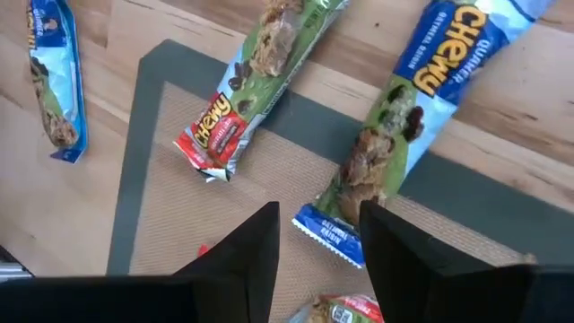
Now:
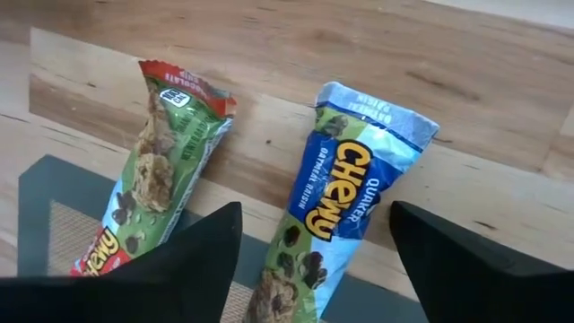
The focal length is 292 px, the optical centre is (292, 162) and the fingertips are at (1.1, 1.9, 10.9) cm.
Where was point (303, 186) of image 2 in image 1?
[416, 48]
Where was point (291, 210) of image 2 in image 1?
[399, 71]
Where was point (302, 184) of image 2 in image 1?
[415, 47]
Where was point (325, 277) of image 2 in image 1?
[421, 133]
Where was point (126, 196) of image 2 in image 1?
[243, 65]
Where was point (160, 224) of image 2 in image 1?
[271, 89]
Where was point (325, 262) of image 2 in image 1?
[424, 117]
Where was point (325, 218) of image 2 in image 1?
[433, 74]
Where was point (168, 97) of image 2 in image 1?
out of view
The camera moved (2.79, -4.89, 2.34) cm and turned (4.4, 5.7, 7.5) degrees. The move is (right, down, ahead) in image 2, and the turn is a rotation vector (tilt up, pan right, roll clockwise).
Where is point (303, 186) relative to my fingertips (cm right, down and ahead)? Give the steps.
Same point in image 1: (416, 48)
Lens distortion: small
Without the rotation = (416, 48) rotated by (-4.4, -5.7, -7.5) degrees = (367, 64)
Disparity in y = 64 − 186 = -122 px
Pixels from centre = 64 − 162 = -98 px
Depth = (focal length × move down − pixels from centre × move ahead) / disparity = (292 × (-4.89) − (-98) × 2.34) / (-122) = (-1427.88 − (-229.32)) / (-122) = -1198.56 / (-122) = 9.8 cm
Right of the camera = (x − centre x) × depth / focal length = (303 − 292) × 9.8 / 292 = 0.4 cm
Down from the camera = (y − centre y) × depth / focal length = (186 − 162) × 9.8 / 292 = 0.8 cm
Offset = (right, down, depth) − fingertips = (0.4, 0.8, 9.8) − (1.1, 1.9, 10.9) = (-0.7, -1.1, -1.1) cm
If I closed now, would that point be between the fingertips? maybe
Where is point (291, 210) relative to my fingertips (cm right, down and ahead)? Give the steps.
Same point in image 1: (399, 71)
Lens distortion: small
Without the rotation = (399, 71) rotated by (-4.4, -5.7, -7.5) degrees = (355, 87)
Disparity in y = 87 − 210 = -123 px
Pixels from centre = 87 − 162 = -75 px
Depth = (focal length × move down − pixels from centre × move ahead) / disparity = (292 × (-4.89) − (-75) × 2.34) / (-123) = (-1427.88 − (-175.5)) / (-123) = -1252.38 / (-123) = 10.2 cm
Right of the camera = (x − centre x) × depth / focal length = (291 − 292) × 10.2 / 292 = 0.0 cm
Down from the camera = (y − centre y) × depth / focal length = (210 − 162) × 10.2 / 292 = 1.7 cm
Offset = (right, down, depth) − fingertips = (0.0, 1.7, 10.2) − (1.1, 1.9, 10.9) = (-1.1, -0.2, -0.7) cm
If I closed now, would that point be between the fingertips? yes
